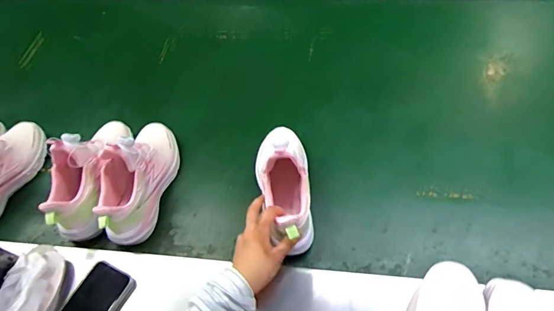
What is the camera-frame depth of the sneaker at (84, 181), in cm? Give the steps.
Edges: (113, 120), (75, 241)
Actual size across the view ≈ 22.9 cm
Size in pixels = √((113 - 75)² + (241 - 120)²) = 127 px
Focal length ≈ 370 px
Depth = focal length × actual size / size in pixels = 370 × 22.9 / 127 = 66.7 cm
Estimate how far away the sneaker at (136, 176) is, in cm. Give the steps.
Edges: (160, 122), (111, 241)
Actual size across the view ≈ 23.0 cm
Size in pixels = √((160 - 111)² + (241 - 122)²) = 129 px
Depth = focal length × actual size / size in pixels = 370 × 23.0 / 129 = 66.0 cm
